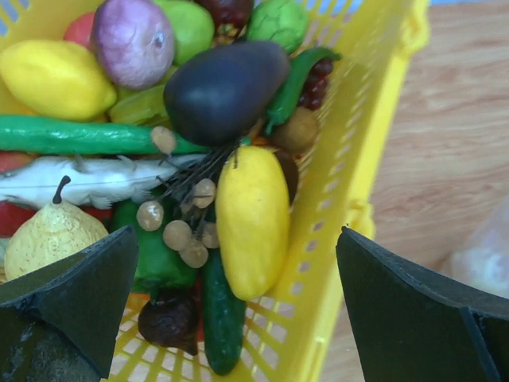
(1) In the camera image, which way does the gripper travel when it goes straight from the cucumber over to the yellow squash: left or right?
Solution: right
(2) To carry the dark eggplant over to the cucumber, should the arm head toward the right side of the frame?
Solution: no
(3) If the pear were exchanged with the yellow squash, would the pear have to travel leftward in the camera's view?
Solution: no
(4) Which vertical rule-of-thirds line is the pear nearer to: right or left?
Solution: left
